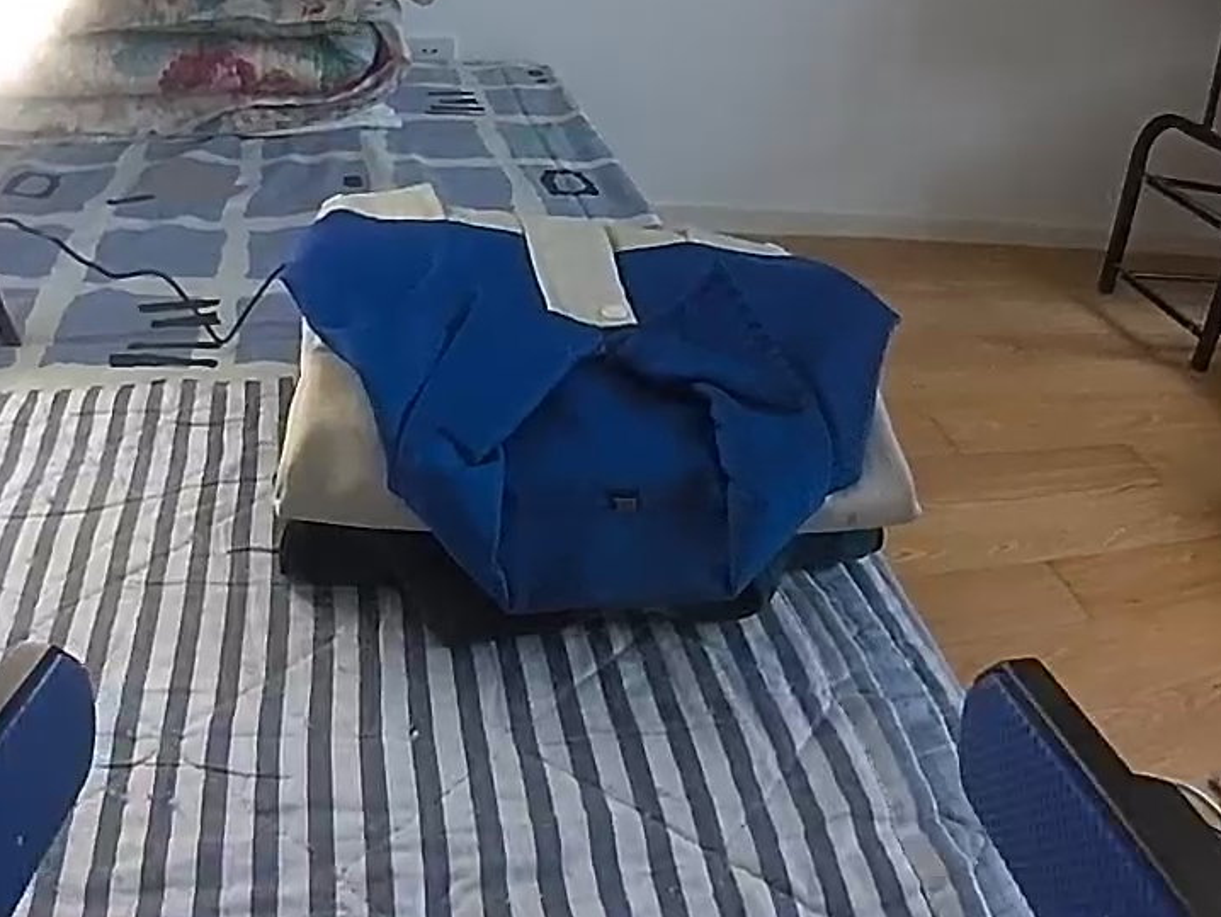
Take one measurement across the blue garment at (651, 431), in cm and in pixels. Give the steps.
Actual size ≈ 23.1 cm
Endpoints: (371, 406), (864, 450)
Size in the image = √((864 - 371)² + (450 - 406)²) = 495 px
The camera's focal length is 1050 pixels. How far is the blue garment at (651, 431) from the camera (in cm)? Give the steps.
Distance from the camera = focal length × actual size / size in the image = 1050 × 23.1 / 495 = 49.0 cm
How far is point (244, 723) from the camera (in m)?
0.419
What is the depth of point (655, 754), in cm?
41.7
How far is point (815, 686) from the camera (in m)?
0.453
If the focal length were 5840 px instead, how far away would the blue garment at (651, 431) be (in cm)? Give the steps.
Distance from the camera = focal length × actual size / size in the image = 5840 × 23.1 / 495 = 272.5 cm
